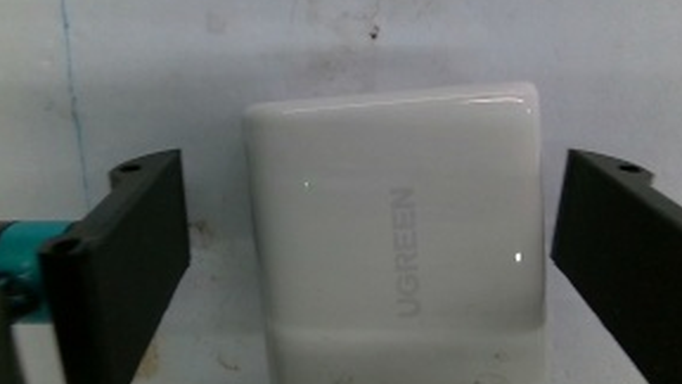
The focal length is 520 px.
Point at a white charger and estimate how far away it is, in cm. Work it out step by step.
Pixel: (399, 247)
Opposite edges: (259, 258), (542, 235)
Span in pixels = √((542 - 259)² + (258 - 235)²) = 284 px
Physical span ≈ 4.4 cm
Depth = focal length · physical span / span in pixels = 520 · 4.4 / 284 = 8.1 cm
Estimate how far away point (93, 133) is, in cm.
10.4
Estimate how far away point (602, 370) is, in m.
0.111
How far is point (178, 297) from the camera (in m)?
0.108
